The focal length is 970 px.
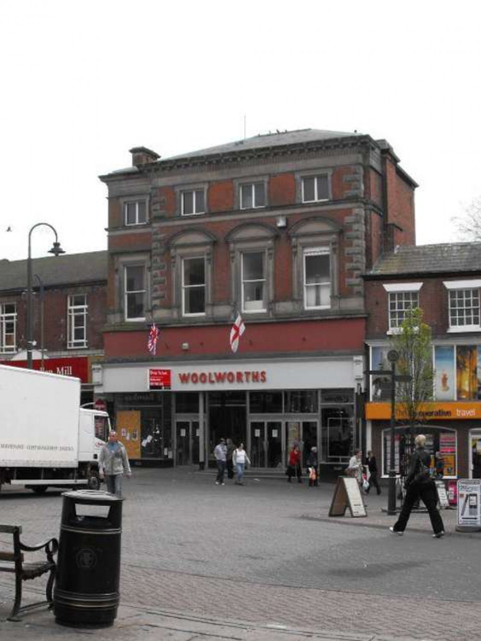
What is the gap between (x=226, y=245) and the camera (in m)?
42.5

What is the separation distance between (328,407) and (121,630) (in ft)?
103

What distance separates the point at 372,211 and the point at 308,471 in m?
11.3

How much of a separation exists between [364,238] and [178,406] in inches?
440

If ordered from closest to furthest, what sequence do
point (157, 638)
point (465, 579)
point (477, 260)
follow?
point (157, 638)
point (465, 579)
point (477, 260)

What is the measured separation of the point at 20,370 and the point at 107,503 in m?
17.6

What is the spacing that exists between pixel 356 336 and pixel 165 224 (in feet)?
34.3

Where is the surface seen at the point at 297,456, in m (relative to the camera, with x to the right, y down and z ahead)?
(2.26, 5.34, 38.00)

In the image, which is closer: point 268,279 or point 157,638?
point 157,638

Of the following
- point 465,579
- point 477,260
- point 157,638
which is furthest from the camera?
point 477,260

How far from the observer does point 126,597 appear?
10977mm

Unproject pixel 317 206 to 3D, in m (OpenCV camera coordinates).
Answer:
(3.25, -4.83, 40.88)

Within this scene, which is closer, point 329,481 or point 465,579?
point 465,579

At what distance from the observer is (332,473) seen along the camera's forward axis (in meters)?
39.5

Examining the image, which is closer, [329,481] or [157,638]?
[157,638]

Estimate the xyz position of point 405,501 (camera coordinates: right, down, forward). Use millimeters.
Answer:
(3029, 3330, 17766)

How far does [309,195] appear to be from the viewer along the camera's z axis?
136ft

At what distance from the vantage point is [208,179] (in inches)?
1705

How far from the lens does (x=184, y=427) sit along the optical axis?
43250mm

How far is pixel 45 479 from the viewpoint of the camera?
91.5 ft

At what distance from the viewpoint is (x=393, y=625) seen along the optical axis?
31.2 ft

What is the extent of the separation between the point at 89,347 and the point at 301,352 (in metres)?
13.2

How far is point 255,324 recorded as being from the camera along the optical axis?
136 feet
